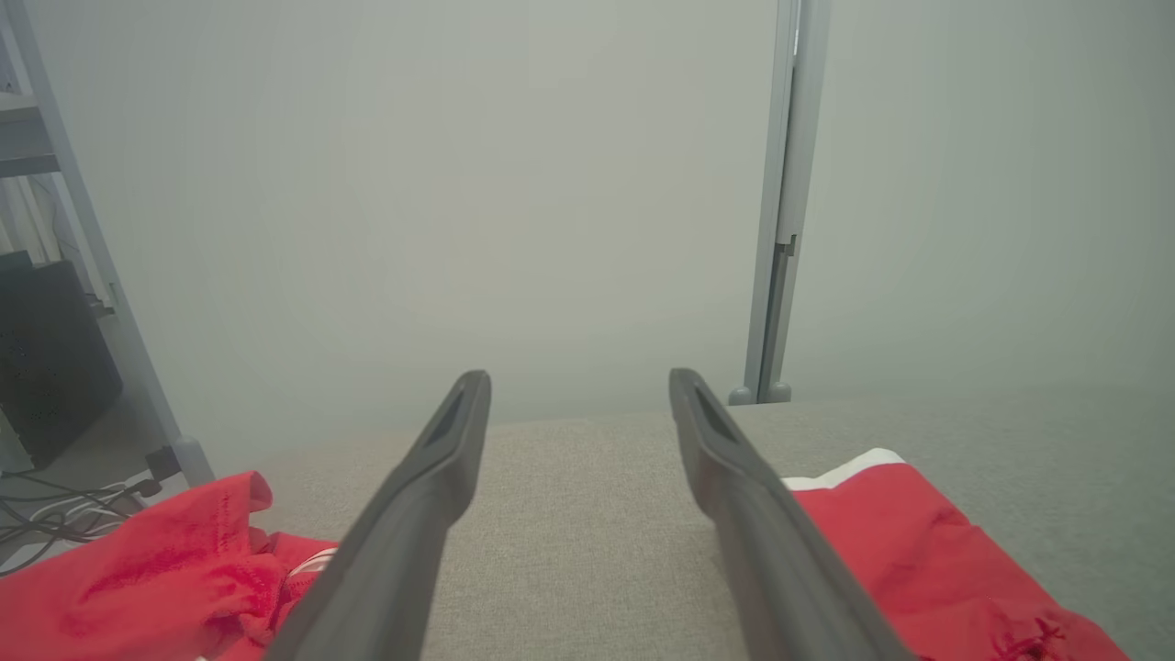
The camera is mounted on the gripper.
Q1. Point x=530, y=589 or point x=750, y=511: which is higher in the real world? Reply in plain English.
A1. It's point x=750, y=511.

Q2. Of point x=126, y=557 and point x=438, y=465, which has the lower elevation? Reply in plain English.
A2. Point x=126, y=557 is lower.

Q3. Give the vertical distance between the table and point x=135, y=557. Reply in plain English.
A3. It's 6.5 centimeters up.

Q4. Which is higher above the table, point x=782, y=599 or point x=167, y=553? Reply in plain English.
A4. Point x=782, y=599 is higher.

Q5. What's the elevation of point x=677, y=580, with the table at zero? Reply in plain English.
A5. It's 0.0 centimeters up.

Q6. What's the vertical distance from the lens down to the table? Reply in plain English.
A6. The camera is at 23.3 centimeters.

